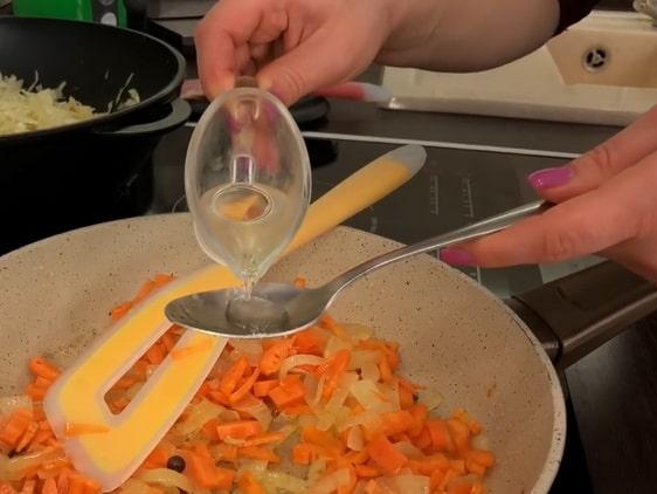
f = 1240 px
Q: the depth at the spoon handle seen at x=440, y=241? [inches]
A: 19.0
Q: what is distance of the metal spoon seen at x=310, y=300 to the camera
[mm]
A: 507
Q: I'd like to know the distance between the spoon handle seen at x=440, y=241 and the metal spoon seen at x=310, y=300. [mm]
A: 59
